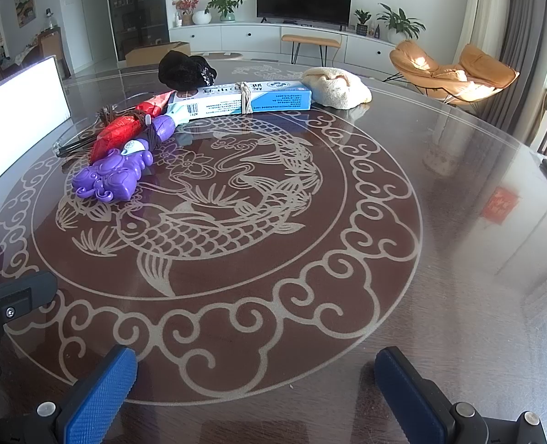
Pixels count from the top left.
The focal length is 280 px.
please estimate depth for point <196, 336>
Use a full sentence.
The picture puts point <196, 336> at a depth of 11.0 centimetres.
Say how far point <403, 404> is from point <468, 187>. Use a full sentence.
As the crow flies, point <403, 404> to point <468, 187> is 22.0 centimetres.
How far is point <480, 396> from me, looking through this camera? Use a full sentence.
Looking through the camera, point <480, 396> is about 9.1 centimetres away.
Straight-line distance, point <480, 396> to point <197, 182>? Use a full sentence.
Measured in 3D, the distance from point <480, 396> to point <197, 182> is 21.2 centimetres.
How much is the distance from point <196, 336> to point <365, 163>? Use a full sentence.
The direct distance between point <196, 336> and point <365, 163> works out to 17.8 centimetres.
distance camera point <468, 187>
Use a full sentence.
The camera depth at point <468, 187> is 21.5 centimetres.
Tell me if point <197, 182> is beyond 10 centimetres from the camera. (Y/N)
Y.
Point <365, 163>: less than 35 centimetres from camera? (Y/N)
Y.
